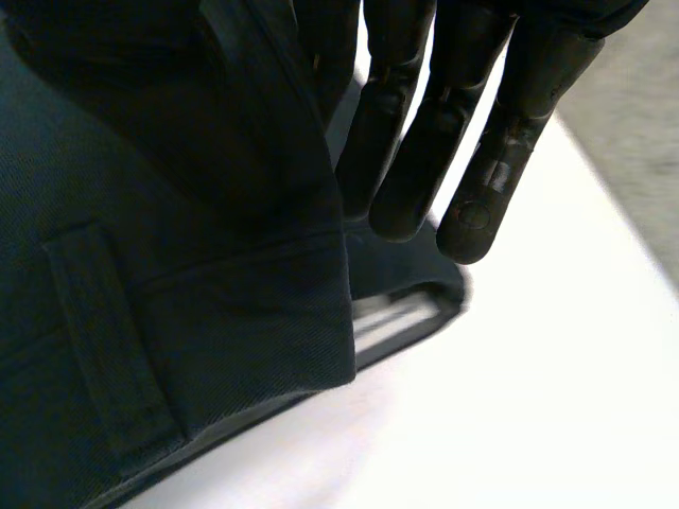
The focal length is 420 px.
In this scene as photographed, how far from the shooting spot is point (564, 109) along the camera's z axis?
2.036 feet

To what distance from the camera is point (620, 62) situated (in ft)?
1.837

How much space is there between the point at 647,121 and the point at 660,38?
100mm

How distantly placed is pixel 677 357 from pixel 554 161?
0.951 ft

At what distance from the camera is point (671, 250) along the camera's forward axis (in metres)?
0.567

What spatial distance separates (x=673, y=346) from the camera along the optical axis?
1.718ft

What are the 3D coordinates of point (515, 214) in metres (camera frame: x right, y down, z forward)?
(0.211, -0.043, 0.490)

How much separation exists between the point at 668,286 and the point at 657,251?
0.050 m

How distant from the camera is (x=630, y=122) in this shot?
56.7 centimetres

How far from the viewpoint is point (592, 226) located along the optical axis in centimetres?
54.9

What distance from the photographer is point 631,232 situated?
583mm

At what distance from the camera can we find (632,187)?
58.2cm

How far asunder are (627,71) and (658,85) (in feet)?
0.138

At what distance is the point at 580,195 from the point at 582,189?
15mm

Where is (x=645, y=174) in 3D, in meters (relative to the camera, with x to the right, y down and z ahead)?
(0.425, -0.105, 0.568)

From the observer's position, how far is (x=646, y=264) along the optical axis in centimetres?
56.8

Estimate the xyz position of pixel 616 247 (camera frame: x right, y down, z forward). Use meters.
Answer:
(0.376, -0.005, 0.554)

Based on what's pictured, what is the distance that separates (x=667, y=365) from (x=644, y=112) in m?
0.328
